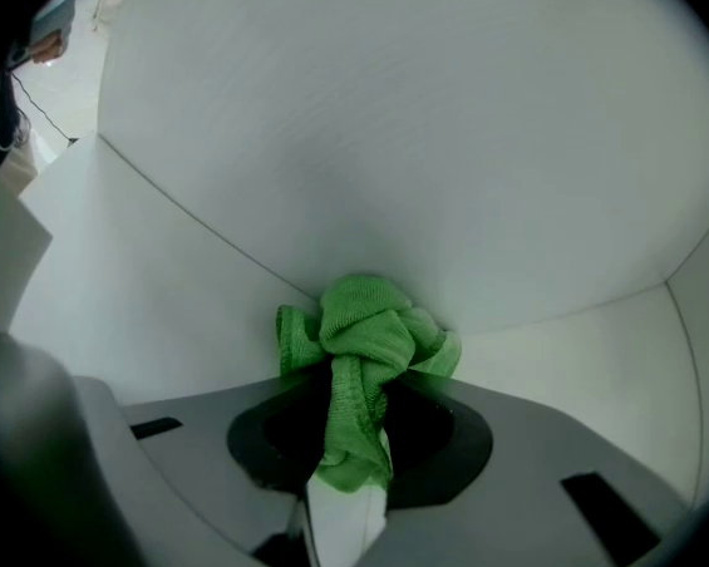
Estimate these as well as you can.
I'm checking: the spot at column 279, row 266 further than 20cm from the camera? (Y/N) N
I'm checking: the spot at column 354, row 404 further than 5.5cm from the camera? (Y/N) Y
I'm checking: the green cloth at column 363, row 323 further than 6cm from the camera? (Y/N) Y
I'm checking: the spot at column 513, row 201 further than 10cm from the camera? (Y/N) N
I'm checking: the spot at column 287, row 363 further than 6cm from the camera? (Y/N) Y
I'm checking: the spot at column 193, row 262 further than 4cm from the camera? (Y/N) Y
What's the 3D distance the green cloth at column 363, row 323 to the spot at column 193, row 262? Roughly is fine. Answer in a sentence. My estimate is 8cm.
